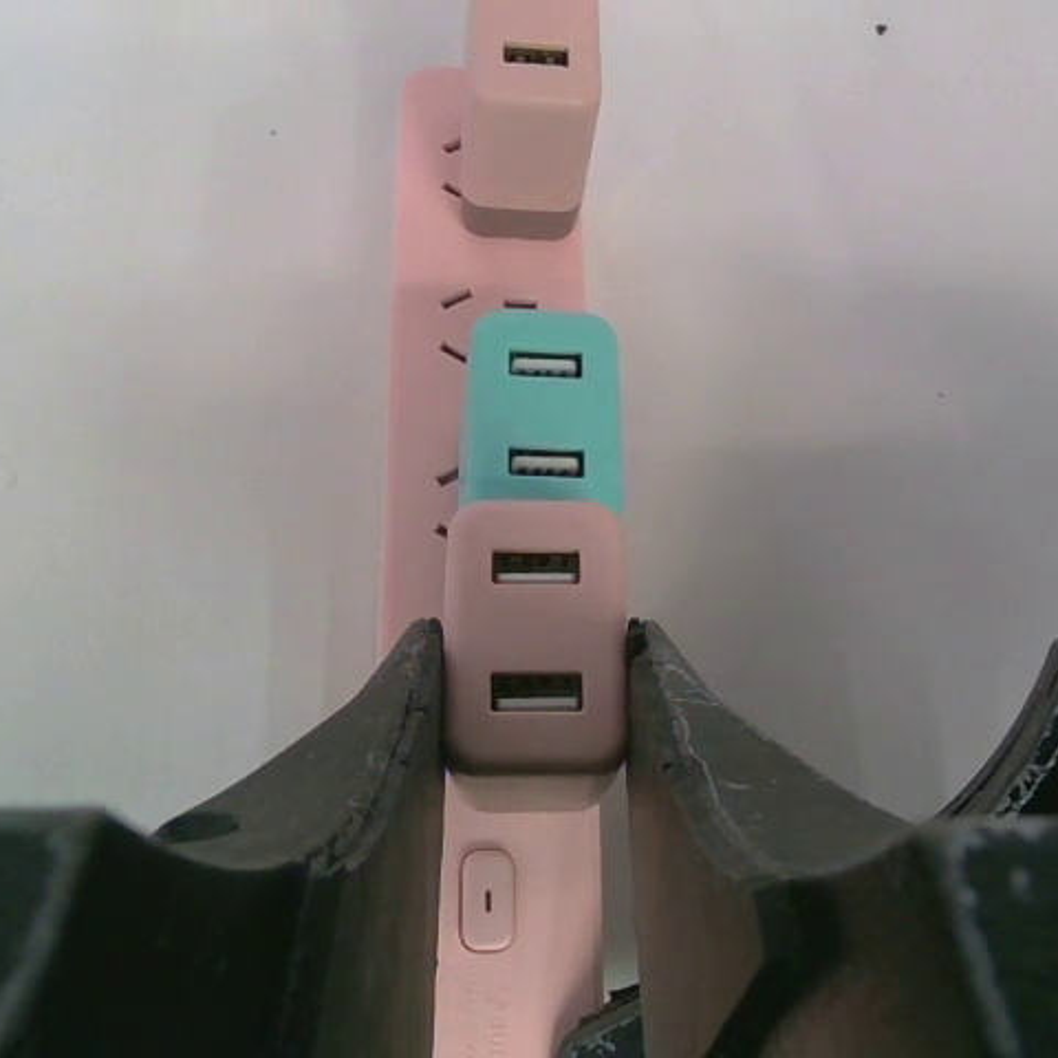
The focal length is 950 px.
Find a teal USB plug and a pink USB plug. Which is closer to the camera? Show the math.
Teal USB plug: at (543, 446), depth ~ 15.1 cm
Pink USB plug: at (530, 120), depth ~ 18.1 cm
Compare the depths: 15.1 < 18.1
Closer to the camera: teal USB plug
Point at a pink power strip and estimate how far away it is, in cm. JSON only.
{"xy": [516, 986], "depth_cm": 17.5}
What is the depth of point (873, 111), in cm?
28.0
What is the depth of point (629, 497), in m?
0.235
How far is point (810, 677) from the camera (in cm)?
22.7
